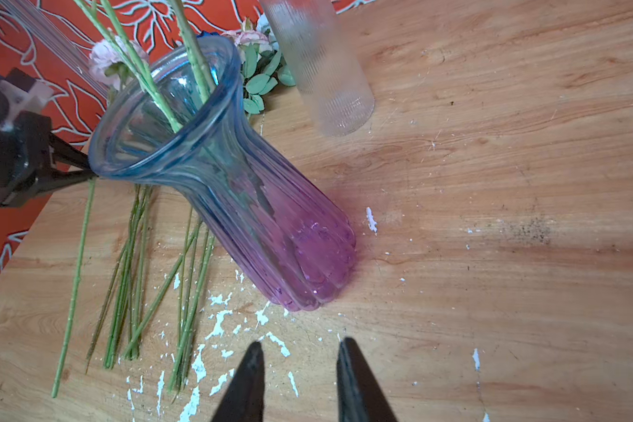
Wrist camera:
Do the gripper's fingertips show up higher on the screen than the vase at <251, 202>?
no
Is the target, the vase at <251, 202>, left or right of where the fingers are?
left
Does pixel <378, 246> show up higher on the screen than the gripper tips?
yes
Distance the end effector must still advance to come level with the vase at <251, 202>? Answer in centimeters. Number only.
12.0
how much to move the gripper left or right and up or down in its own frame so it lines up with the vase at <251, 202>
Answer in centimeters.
left: 3.1, then down: 2.5
